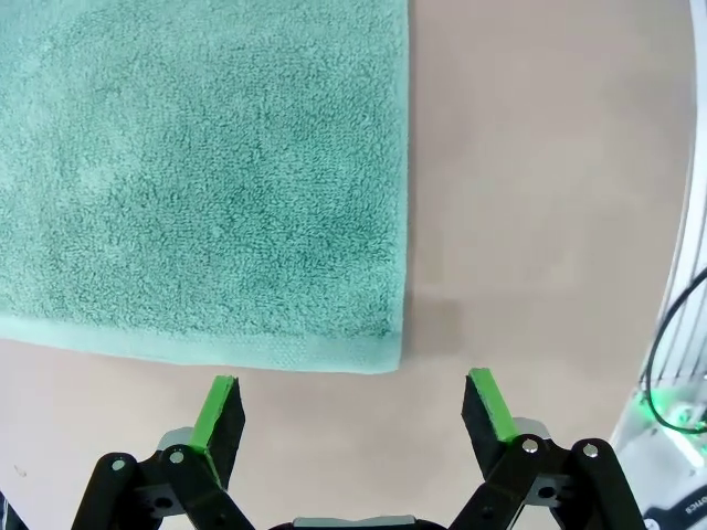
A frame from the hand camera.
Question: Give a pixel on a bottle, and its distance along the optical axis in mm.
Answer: I can't find the bottle in this picture.

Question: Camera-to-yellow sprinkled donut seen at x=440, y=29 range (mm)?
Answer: I'd need a view that shows the yellow sprinkled donut, and this one doesn't.

